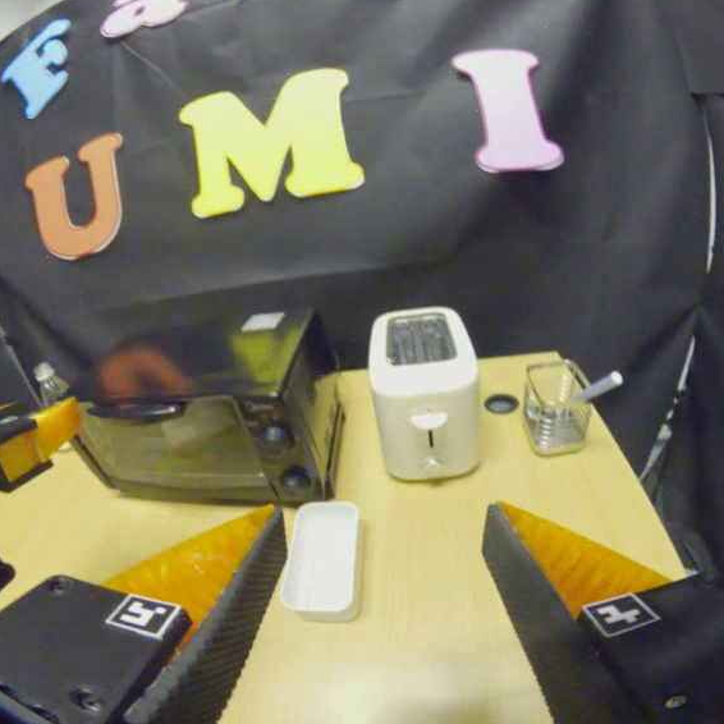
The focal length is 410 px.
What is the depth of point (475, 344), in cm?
82.6
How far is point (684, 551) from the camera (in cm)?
70.9
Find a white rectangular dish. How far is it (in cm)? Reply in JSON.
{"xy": [322, 558], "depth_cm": 39.8}
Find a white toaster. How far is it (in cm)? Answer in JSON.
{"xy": [420, 366], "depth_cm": 46.0}
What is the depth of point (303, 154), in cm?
68.9
